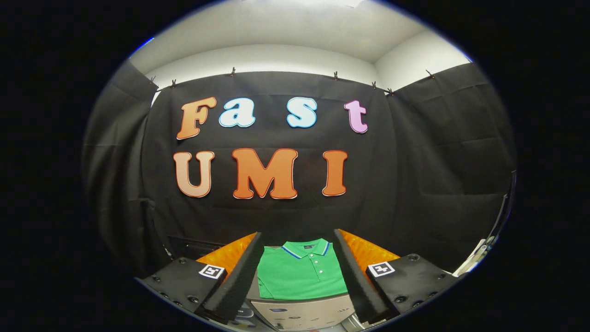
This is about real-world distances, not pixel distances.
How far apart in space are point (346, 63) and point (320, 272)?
192.5cm

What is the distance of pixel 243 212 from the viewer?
2.765ft

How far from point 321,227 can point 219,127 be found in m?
0.990

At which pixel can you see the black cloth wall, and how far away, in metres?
[415,185], 0.870 metres

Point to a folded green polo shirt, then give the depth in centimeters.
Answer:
(300,272), 35.0 centimeters

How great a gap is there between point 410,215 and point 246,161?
123.6cm

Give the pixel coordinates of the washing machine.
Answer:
(304, 313)

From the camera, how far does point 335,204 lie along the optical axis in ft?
3.086

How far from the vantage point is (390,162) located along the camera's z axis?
40.27 inches

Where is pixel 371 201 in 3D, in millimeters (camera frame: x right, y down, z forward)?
(524, 241, 986)

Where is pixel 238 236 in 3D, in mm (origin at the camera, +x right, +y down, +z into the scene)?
(-387, 477, 836)

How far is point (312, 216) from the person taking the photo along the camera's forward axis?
911mm

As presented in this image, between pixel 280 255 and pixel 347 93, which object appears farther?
pixel 347 93

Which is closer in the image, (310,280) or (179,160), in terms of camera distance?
(310,280)

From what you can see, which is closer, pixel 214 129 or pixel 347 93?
pixel 214 129

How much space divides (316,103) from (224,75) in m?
0.803

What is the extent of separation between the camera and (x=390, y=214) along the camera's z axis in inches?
39.80

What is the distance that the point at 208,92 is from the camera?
32.41 inches

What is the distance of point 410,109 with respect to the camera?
892 millimetres

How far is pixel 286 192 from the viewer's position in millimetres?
883
